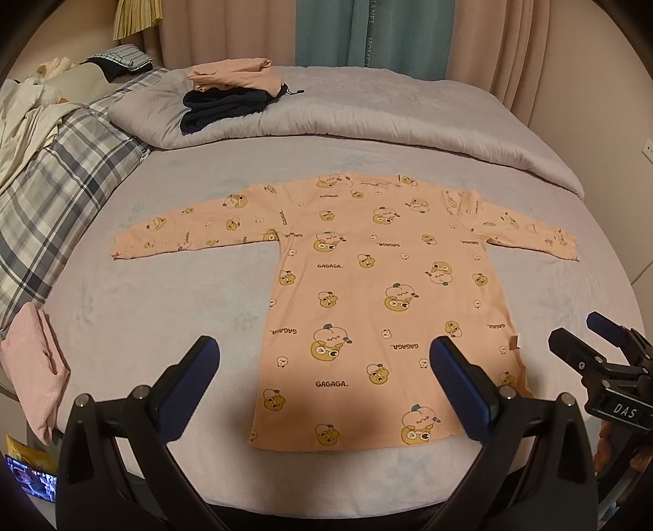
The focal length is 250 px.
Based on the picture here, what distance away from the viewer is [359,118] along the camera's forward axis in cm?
55.4

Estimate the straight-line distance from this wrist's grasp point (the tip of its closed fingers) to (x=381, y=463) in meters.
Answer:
0.185

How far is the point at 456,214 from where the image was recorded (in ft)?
1.407

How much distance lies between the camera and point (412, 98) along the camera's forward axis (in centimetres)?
72.4

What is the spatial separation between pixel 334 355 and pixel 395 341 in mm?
74

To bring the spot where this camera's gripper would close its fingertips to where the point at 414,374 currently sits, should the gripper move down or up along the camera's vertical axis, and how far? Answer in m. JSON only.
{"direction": "down", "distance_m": 0.086}

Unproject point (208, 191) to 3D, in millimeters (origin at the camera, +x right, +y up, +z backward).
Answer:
(-243, 155, -455)

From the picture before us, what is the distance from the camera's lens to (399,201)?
1.437ft

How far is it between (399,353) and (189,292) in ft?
0.944

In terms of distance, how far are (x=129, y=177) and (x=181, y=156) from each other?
17.3cm

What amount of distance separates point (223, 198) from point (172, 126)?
40.1 centimetres

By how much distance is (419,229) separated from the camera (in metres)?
0.396

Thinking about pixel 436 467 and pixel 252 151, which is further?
pixel 252 151

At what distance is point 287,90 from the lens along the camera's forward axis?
0.668 metres

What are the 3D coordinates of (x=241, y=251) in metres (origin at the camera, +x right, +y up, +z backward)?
(-0.128, 0.024, -0.361)

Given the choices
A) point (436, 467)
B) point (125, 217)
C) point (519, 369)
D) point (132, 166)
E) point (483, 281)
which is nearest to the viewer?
point (436, 467)

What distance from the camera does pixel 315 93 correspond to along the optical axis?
26.54 inches

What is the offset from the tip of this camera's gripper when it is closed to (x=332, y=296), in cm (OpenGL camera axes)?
(0.7, -0.2, -18.6)

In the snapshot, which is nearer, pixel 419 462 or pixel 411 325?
pixel 419 462

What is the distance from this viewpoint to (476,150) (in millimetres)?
557

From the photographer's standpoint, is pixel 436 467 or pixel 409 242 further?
pixel 409 242

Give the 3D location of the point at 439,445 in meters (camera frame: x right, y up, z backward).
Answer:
(0.121, -0.192, -0.200)

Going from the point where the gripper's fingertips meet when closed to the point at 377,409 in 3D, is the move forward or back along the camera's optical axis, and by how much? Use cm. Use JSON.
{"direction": "forward", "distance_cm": 9.9}

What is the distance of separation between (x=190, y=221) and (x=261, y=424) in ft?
1.161

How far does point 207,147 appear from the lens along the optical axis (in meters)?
0.573

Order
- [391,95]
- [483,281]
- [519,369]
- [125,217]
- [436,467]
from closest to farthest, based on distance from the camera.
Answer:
[436,467] < [519,369] < [483,281] < [125,217] < [391,95]

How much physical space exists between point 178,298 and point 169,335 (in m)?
0.057
